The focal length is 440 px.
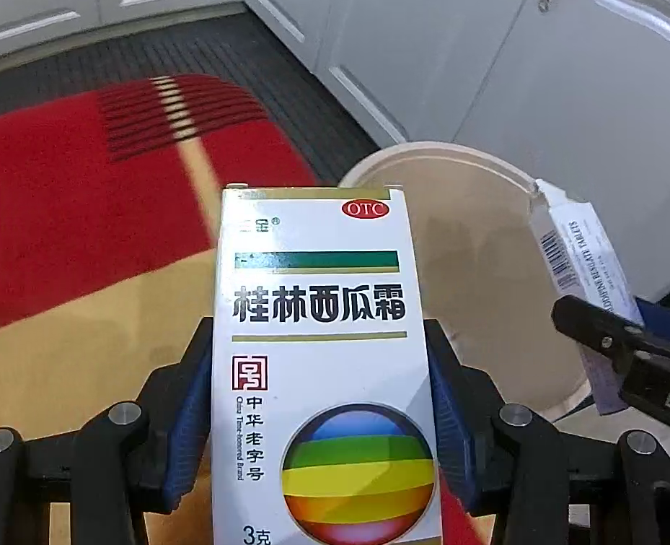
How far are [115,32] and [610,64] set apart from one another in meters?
1.248

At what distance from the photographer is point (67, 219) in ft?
0.647

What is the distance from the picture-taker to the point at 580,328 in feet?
0.580

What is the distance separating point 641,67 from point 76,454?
2.045ft

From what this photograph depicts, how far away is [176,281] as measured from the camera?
0.643 ft

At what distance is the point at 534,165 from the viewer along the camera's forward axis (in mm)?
634

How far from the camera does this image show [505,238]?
1.467 feet

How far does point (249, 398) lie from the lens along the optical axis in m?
0.096

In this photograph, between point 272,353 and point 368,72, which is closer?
point 272,353

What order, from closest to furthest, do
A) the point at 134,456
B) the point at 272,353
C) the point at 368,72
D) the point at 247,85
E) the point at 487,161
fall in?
the point at 134,456 → the point at 272,353 → the point at 487,161 → the point at 368,72 → the point at 247,85

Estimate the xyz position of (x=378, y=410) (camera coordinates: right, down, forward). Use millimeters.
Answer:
(10, 31, 98)

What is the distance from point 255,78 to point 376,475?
114.2 cm

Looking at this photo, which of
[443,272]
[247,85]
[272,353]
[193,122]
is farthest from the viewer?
[247,85]

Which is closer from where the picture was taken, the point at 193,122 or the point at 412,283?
the point at 412,283

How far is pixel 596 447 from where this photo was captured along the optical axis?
0.073 meters

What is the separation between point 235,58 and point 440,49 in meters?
0.653

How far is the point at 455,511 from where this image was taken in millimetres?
169

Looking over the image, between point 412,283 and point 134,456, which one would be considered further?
point 412,283

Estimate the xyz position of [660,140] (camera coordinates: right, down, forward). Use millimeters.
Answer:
(418, -154, 437)

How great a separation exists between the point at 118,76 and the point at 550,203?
113.8 cm

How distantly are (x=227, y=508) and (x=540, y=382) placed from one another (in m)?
0.383

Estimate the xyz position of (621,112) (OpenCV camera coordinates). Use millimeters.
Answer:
(382, -199, 470)

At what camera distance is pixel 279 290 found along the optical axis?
0.106m
